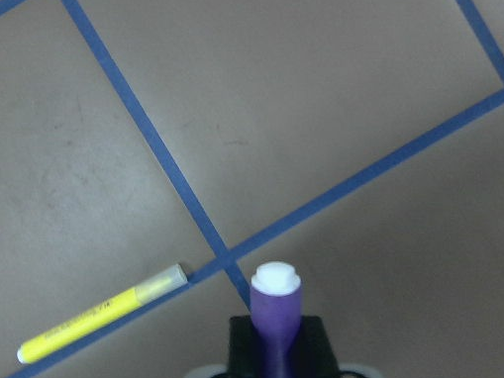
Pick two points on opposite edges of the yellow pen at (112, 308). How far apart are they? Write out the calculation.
Actual size: about 13.4 cm
Edge pixels: (18, 357), (183, 272)
Size in the image = sqrt((183 - 18)^2 + (357 - 272)^2) = 186 px
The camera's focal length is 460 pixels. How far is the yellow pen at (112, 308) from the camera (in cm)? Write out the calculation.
Distance = focal length * actual size / size in the image = 460 * 13.4 / 186 = 33.1 cm
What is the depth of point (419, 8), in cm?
32.8
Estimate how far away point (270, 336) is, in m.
0.141
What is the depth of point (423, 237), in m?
0.335
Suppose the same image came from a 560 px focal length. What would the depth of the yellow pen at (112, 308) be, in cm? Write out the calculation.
Distance = focal length * actual size / size in the image = 560 * 13.4 / 186 = 40.3 cm
